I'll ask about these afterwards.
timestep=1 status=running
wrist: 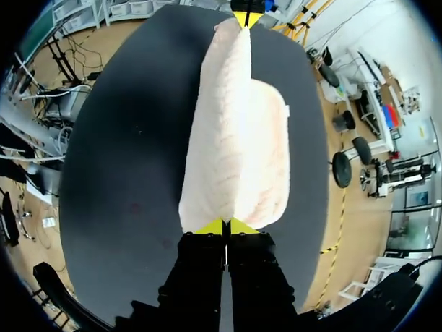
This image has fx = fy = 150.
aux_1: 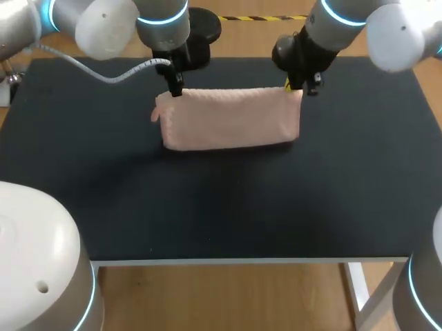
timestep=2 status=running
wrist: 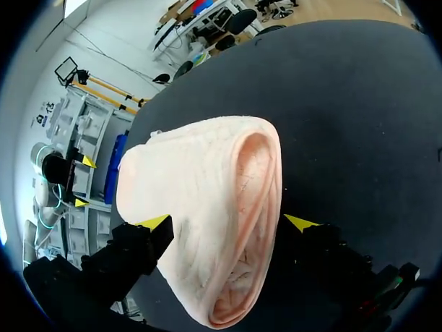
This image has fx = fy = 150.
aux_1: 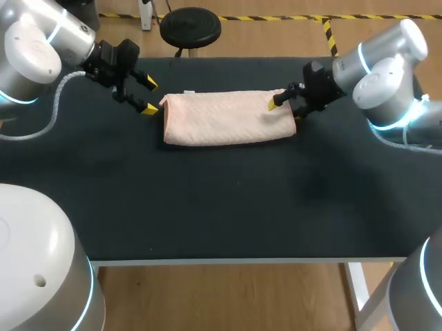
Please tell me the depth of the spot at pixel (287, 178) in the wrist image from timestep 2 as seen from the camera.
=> 10.8 centimetres.
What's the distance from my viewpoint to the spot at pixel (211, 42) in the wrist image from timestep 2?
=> 191.5 centimetres.
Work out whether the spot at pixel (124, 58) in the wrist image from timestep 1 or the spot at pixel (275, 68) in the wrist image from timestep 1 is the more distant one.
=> The spot at pixel (275, 68) in the wrist image from timestep 1.
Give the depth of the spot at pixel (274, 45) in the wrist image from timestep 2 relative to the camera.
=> 15.4 centimetres.
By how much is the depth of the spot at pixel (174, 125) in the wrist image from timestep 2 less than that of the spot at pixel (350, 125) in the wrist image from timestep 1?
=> 93.4 centimetres.
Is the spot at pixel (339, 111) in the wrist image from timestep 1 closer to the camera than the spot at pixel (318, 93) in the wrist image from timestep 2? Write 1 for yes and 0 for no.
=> 0
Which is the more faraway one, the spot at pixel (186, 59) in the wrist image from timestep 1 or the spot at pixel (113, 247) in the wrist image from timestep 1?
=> The spot at pixel (186, 59) in the wrist image from timestep 1.
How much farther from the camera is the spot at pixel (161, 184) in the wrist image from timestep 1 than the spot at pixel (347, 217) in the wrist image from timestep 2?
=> 19.3 centimetres.
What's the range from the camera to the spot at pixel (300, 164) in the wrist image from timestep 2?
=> 10.2 centimetres.
